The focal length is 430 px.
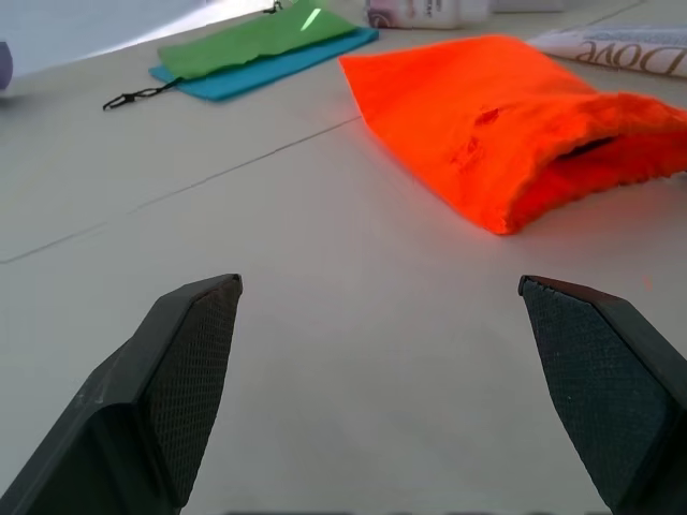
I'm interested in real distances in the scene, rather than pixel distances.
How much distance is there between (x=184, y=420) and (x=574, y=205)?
0.204 meters

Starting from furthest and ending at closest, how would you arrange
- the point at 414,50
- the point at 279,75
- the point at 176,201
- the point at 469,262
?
the point at 279,75
the point at 414,50
the point at 176,201
the point at 469,262

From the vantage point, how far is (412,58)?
0.304 metres

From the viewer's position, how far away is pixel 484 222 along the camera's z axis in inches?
7.84

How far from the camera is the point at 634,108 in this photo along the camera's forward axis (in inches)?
7.13

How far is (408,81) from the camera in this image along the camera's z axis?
0.954 feet

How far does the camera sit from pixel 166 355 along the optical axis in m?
0.064

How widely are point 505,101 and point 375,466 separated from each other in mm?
164

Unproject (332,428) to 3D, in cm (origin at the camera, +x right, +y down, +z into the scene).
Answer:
(-0.3, 4.9, 12.3)

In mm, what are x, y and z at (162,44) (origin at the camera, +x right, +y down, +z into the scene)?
(-227, -276, 533)

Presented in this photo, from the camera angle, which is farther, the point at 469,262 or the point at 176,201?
the point at 176,201

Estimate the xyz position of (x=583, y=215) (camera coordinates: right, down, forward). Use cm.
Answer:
(11.5, -2.2, 20.1)

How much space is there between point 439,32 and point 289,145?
259mm

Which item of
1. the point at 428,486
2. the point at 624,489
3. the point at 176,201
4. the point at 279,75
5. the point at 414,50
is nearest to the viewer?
the point at 624,489

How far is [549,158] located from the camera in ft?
0.559

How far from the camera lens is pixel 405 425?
0.128 meters

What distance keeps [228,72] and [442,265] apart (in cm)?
34.5

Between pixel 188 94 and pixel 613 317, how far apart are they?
1.334 ft

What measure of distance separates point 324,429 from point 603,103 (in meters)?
0.172

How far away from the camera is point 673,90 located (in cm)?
28.3

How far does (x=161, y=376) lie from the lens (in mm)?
63

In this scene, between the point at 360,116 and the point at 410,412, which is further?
the point at 360,116
